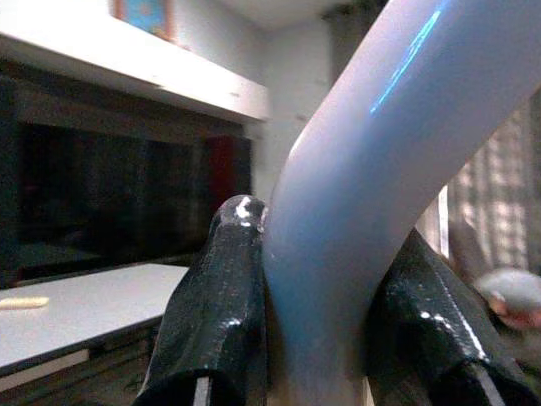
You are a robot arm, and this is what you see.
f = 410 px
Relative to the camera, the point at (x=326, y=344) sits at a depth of 3 inches.
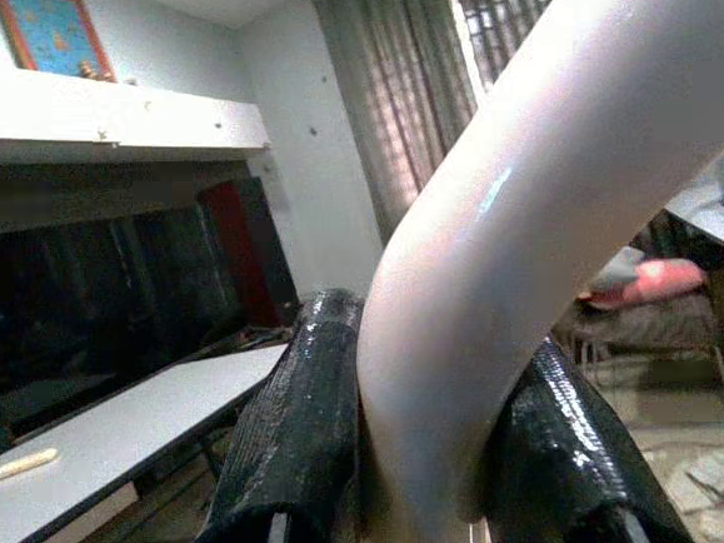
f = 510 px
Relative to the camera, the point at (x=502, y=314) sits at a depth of 2 inches.
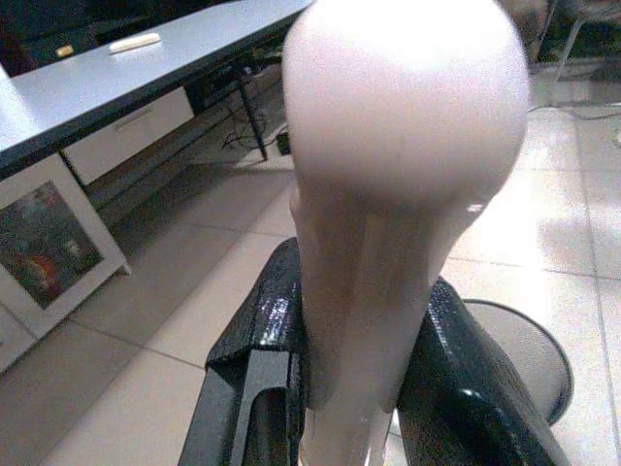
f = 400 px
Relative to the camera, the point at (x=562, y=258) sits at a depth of 38 inches.
